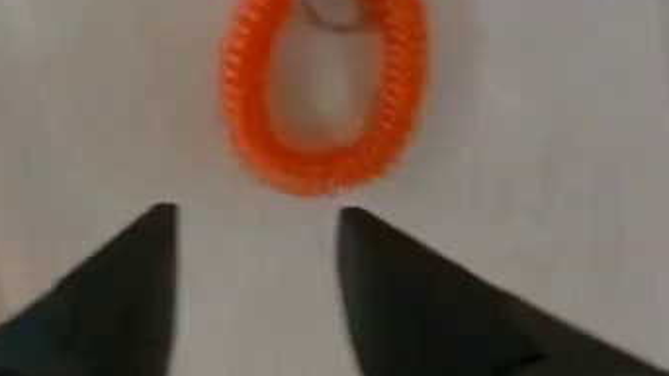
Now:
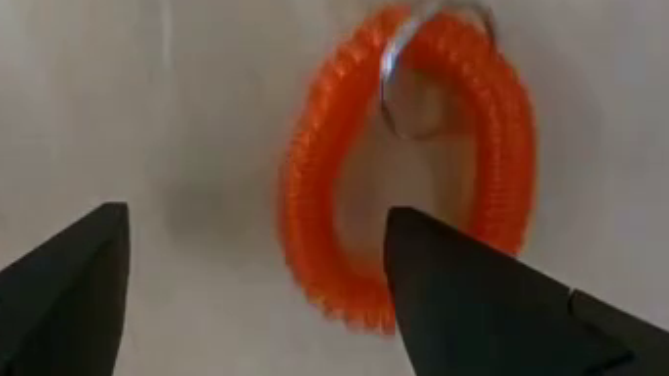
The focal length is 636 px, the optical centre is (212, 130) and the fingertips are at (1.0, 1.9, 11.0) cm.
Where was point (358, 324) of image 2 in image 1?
[287, 192]
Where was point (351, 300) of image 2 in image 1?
[279, 172]
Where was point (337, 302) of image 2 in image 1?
[268, 175]
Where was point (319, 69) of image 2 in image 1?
out of view
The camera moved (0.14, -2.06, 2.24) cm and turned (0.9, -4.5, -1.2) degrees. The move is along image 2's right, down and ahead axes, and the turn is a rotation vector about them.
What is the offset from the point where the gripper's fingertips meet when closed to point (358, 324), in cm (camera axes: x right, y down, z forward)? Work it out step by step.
Match in image 1: (287, 192)
Lens distortion: small
Without the rotation = (287, 192) rotated by (-0.9, 4.5, 1.2) degrees = (337, 205)
Shift in y = 205 - 324 = -119 px
Pixels from centre = 205 - 130 = 75 px
Depth = (focal length * move down - pixels from centre * move ahead) / shift = (636 * (-2.06) - 75 * 2.24) / (-119) = (-1310.16 - 168) / (-119) = -1478.16 / (-119) = 12.4 cm
Right of the camera = (x - centre x) * depth / focal length = (358 - 212) * 12.4 / 636 = 2.8 cm
Down from the camera = (y - centre y) * depth / focal length = (324 - 130) * 12.4 / 636 = 3.8 cm
Offset = (right, down, depth) - fingertips = (2.8, 3.8, 12.4) - (1.0, 1.9, 11.0) = (1.8, 1.9, 1.4) cm
Between the fingers? no
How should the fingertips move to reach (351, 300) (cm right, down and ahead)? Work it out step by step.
Match in image 1: (279, 172)
Lens distortion: small
Without the rotation = (279, 172) rotated by (-0.9, 4.5, 1.2) degrees = (329, 185)
Shift in y = 185 - 300 = -115 px
Pixels from centre = 185 - 130 = 55 px
Depth = (focal length * move down - pixels from centre * move ahead) / shift = (636 * (-2.06) - 55 * 2.24) / (-115) = (-1310.16 - 123.2) / (-115) = -1433.36 / (-115) = 12.5 cm
Right of the camera = (x - centre x) * depth / focal length = (351 - 212) * 12.5 / 636 = 2.7 cm
Down from the camera = (y - centre y) * depth / focal length = (300 - 130) * 12.5 / 636 = 3.3 cm
Offset = (right, down, depth) - fingertips = (2.7, 3.3, 12.5) - (1.0, 1.9, 11.0) = (1.7, 1.4, 1.5) cm
Between the fingers? no
